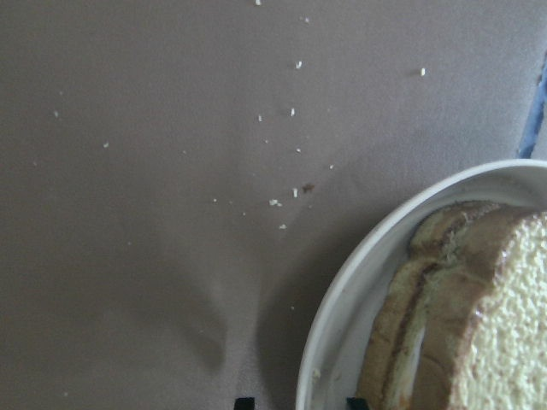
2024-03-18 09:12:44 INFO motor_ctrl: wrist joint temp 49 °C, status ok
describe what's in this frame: A pale, round-edged dish holding sliced bread sits at the lower right of a dark greyish surface scattered with small light crumbs.
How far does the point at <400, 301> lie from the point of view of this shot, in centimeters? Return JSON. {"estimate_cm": 16.7}
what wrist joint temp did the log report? The log reported a wrist joint temp of 49 °C.
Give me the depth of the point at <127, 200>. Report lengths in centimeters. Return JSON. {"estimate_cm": 14.8}
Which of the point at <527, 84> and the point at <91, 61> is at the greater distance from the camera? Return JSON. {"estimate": "point at <527, 84>"}
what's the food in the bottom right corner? sliced bread, maybe a sandwich
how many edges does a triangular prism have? nine edges
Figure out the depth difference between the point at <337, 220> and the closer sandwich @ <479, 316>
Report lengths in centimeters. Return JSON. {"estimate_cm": 3.9}
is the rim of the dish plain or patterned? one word Plain
